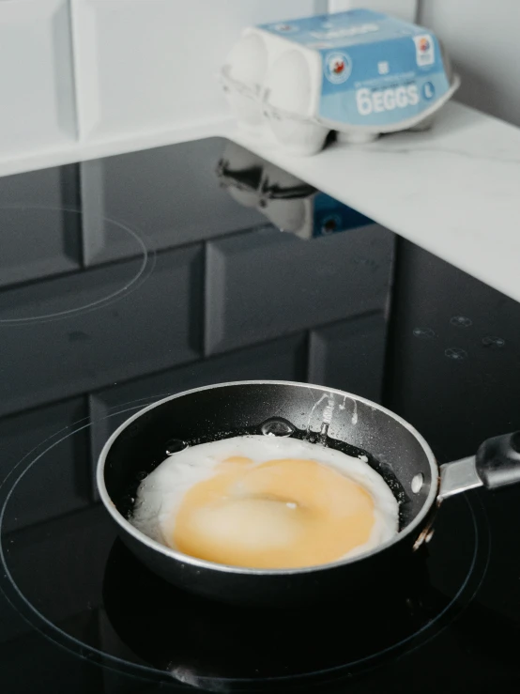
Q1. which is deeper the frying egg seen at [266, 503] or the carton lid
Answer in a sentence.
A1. From the camera's viewpoint, the farther of the frying egg seen at [266, 503] and the carton lid is the carton lid.

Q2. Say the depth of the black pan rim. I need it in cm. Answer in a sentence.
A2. The black pan rim sits 57.5 cm from the camera.

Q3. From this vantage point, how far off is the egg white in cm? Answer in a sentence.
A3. The depth at the egg white is 67.2 cm.

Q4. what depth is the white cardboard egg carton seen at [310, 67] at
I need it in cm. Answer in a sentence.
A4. The camera is separated from the white cardboard egg carton seen at [310, 67] by 95.1 cm.

